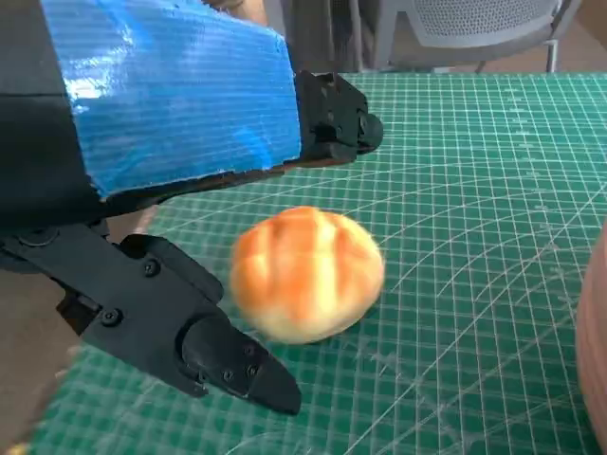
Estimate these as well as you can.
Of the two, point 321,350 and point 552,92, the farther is point 552,92.
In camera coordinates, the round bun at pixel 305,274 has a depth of 16.7 centimeters.
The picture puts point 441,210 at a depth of 24.0 centimeters.
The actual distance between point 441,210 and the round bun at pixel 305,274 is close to 11.9 centimeters.
